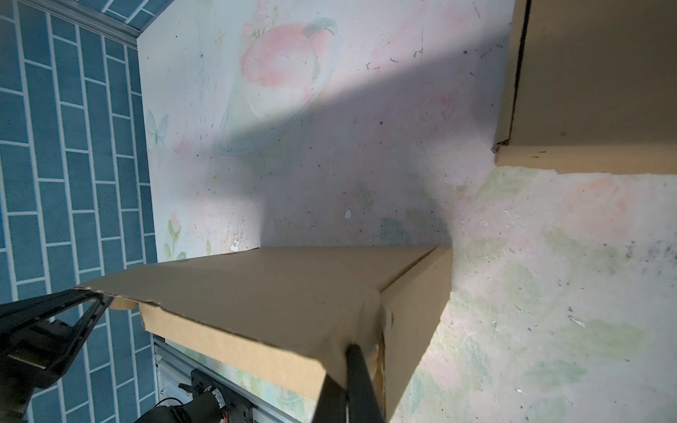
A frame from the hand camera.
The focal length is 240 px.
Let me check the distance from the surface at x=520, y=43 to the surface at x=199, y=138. about 503 millimetres
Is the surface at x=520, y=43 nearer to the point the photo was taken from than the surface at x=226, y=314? no
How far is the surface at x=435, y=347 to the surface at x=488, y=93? about 240 millimetres
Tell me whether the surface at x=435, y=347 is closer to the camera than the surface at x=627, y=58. no
